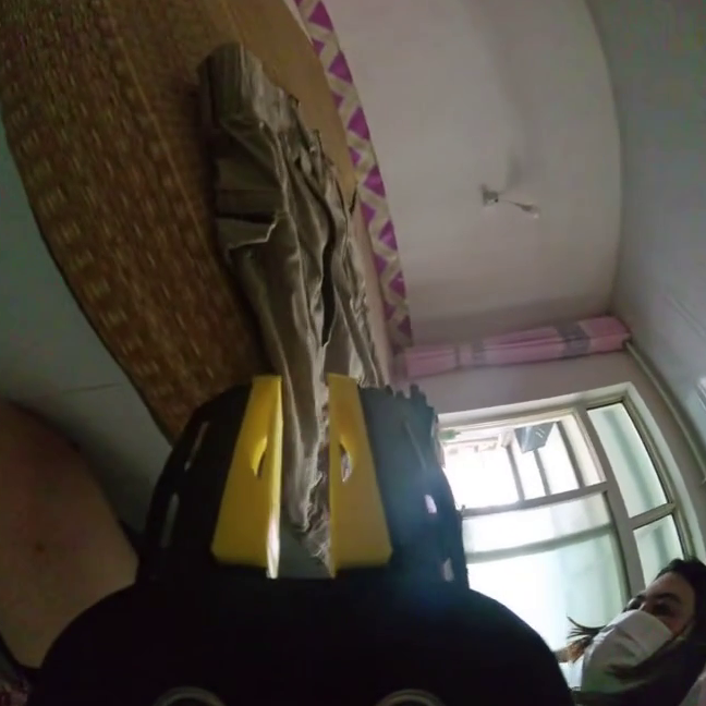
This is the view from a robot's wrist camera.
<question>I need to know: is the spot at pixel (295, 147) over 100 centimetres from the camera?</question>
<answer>nope</answer>
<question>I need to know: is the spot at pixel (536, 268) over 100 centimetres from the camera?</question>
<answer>yep</answer>
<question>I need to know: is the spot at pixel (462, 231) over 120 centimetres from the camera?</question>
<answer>yep</answer>
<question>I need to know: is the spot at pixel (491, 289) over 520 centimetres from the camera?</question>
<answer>nope</answer>
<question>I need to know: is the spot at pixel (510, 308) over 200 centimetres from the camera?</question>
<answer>yep</answer>
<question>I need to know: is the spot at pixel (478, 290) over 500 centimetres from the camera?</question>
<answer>nope</answer>
